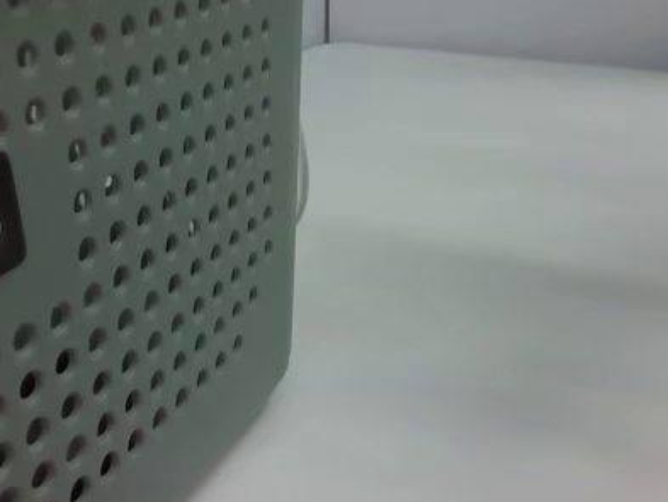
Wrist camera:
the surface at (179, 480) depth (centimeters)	25.8
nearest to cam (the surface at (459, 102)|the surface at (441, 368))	surface at (441, 368)
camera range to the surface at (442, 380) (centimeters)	33.6
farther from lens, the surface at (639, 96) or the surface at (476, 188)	surface at (639, 96)
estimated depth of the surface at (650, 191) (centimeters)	50.1
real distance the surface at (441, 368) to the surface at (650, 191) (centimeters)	20.6
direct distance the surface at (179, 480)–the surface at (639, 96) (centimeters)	49.3
